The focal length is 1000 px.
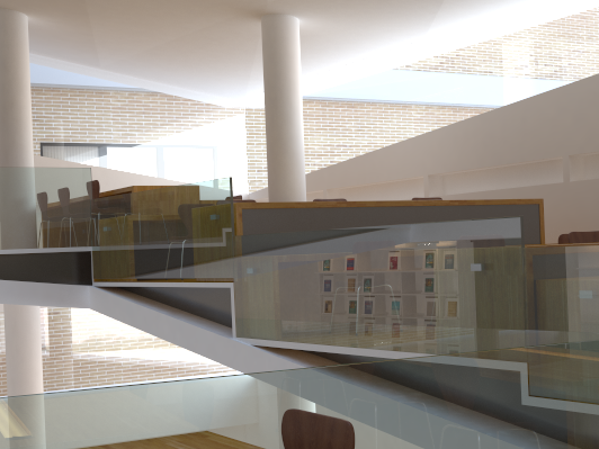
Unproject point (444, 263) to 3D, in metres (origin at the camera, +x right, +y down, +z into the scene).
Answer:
(0.82, 0.23, 5.72)

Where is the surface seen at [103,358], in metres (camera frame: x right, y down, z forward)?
(-2.88, 1.97, 14.52)

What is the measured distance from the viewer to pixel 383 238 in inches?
242

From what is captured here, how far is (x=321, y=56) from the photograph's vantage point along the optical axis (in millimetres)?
12905

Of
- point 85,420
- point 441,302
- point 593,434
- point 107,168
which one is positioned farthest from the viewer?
point 107,168

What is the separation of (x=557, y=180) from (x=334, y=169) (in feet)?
12.6

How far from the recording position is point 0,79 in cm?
1191

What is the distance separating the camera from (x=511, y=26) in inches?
425

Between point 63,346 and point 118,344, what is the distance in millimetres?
842

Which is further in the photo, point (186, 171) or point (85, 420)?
point (186, 171)

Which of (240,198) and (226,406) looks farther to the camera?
(240,198)

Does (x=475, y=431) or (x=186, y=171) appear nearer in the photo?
(x=475, y=431)

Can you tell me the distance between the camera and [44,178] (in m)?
9.41

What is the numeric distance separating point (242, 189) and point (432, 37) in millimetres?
5030

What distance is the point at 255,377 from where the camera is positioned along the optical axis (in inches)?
132

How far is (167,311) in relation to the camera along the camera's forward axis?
856cm

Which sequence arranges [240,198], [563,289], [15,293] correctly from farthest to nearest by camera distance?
[240,198] > [15,293] > [563,289]

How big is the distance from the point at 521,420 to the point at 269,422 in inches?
42.3

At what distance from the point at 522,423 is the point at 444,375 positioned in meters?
0.42

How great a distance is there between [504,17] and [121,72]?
20.4 feet

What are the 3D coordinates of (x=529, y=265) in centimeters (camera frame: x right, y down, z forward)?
(119, 21, 521)

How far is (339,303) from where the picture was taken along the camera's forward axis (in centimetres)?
651

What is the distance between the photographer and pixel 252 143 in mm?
15728
